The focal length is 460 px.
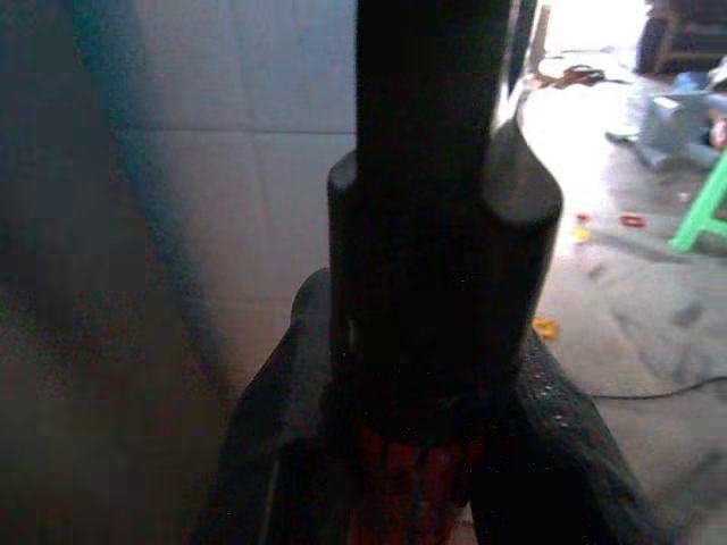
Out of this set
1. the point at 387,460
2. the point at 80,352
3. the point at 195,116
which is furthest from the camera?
the point at 195,116

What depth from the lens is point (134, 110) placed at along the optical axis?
478 millimetres

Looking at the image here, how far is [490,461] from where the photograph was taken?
0.212 ft

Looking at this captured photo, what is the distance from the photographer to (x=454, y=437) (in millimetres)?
61

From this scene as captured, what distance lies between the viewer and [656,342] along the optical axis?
120.5cm

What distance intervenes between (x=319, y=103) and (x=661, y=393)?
1.058 meters

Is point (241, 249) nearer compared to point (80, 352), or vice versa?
point (80, 352)

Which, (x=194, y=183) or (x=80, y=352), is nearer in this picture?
(x=80, y=352)

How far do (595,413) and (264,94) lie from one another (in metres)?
0.443

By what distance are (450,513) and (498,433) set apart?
0.73 inches

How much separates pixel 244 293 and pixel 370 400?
0.572m

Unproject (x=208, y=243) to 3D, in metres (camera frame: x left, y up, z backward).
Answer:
(0.193, 0.035, -0.569)

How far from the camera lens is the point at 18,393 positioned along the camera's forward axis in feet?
1.072

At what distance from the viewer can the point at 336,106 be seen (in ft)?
1.426

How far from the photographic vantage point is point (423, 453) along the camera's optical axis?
6.2 centimetres

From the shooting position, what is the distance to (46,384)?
0.349 meters

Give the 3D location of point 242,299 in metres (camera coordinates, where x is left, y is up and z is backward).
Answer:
(0.164, -0.036, -0.617)

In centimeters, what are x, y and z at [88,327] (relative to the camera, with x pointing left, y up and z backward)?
(23.4, -4.6, -39.0)

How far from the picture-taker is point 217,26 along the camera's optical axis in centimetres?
41.3

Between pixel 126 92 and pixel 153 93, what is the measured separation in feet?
0.100

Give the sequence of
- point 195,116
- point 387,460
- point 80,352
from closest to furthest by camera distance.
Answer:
point 387,460, point 80,352, point 195,116

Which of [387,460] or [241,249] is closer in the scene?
[387,460]

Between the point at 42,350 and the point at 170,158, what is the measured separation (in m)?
0.243
